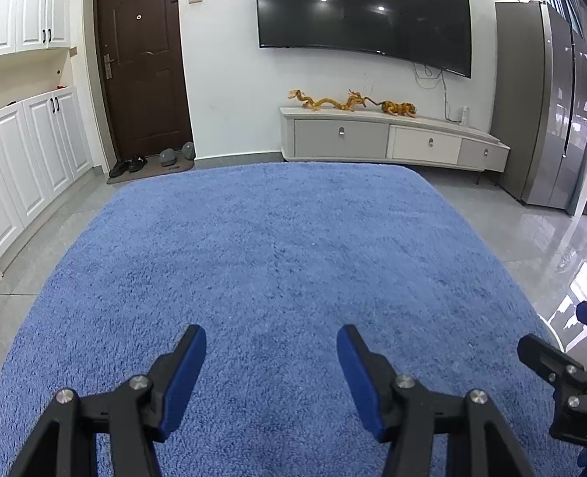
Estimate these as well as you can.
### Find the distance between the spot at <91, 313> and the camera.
203 mm.

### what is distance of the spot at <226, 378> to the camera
166 mm.

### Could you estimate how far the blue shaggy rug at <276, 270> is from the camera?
259 mm.

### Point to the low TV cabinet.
<394, 139>

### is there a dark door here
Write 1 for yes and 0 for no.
1

